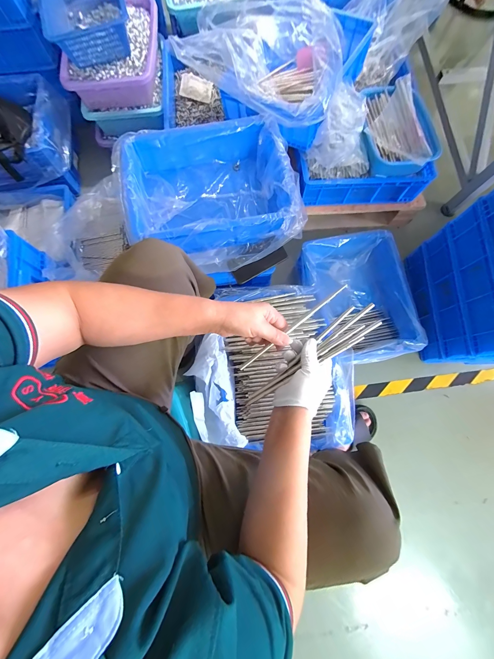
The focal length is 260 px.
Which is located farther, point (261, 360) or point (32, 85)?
point (32, 85)

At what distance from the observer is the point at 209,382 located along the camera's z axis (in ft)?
2.08

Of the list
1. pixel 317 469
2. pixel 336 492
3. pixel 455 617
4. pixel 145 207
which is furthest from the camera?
pixel 455 617

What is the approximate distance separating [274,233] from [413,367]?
67.4cm

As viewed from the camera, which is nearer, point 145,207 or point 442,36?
point 145,207

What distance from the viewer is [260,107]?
68.2 centimetres

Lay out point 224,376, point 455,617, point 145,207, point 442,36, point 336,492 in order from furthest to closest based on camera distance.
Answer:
1. point 442,36
2. point 455,617
3. point 145,207
4. point 224,376
5. point 336,492

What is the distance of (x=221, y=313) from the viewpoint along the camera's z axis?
1.185 feet

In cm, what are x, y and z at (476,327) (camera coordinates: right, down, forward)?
(61.4, -0.5, 68.4)

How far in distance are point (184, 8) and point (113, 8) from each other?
25.8cm

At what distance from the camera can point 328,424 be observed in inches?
25.27

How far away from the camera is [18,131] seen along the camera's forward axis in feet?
2.71

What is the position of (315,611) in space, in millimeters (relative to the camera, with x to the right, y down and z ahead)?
(213, 876, 793)

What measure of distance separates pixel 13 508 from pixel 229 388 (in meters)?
0.49

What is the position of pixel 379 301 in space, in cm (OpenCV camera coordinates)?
(46.5, -9.9, 89.8)

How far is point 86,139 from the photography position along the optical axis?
3.425 feet

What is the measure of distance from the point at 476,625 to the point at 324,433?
2.941ft

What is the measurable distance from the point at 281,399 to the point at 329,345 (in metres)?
0.12

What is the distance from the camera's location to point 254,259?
0.64 metres

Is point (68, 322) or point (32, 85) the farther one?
point (32, 85)

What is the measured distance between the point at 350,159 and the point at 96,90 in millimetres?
826

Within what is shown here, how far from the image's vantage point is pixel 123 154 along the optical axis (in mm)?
659

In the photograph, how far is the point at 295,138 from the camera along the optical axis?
751 mm
